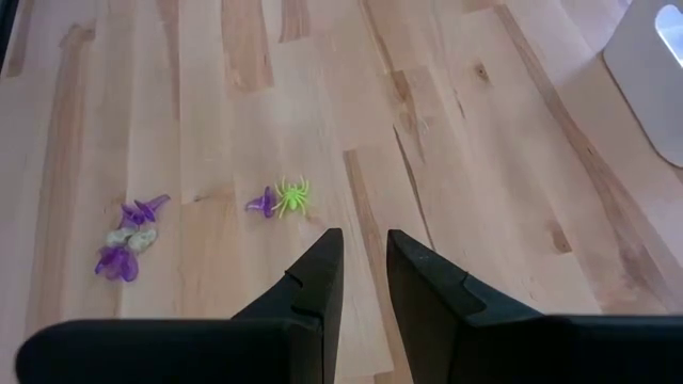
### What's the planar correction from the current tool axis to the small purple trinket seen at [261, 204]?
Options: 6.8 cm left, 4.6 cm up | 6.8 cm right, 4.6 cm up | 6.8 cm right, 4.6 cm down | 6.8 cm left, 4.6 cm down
6.8 cm left, 4.6 cm down

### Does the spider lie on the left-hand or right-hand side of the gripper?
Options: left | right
left

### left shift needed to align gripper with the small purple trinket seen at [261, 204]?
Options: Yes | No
Yes

